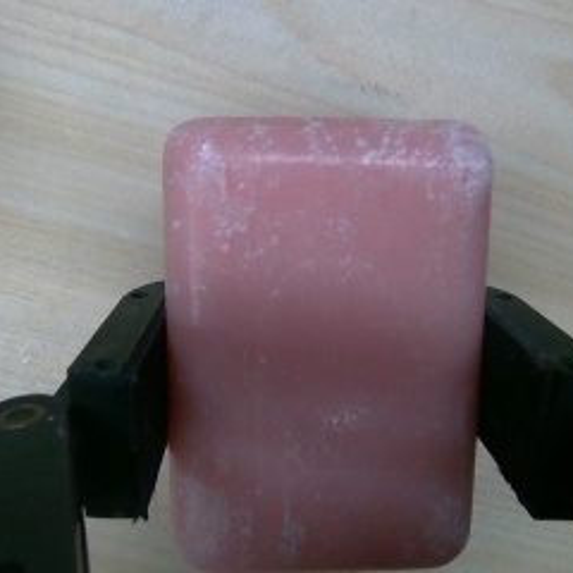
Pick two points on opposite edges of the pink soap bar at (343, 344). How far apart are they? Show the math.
True size ~ 4.7 cm
Endpoints: (170, 344), (478, 344)
Apparent size = 478 - 170 = 308 px
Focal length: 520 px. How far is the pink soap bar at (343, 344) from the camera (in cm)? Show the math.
Distance = focal length * true size / apparent size = 520 * 4.7 / 308 = 7.9 cm
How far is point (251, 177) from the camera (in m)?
0.073
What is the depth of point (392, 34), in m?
0.123
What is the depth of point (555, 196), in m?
0.126
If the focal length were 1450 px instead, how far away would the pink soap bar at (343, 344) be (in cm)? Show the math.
Distance = focal length * true size / apparent size = 1450 * 4.7 / 308 = 22.1 cm
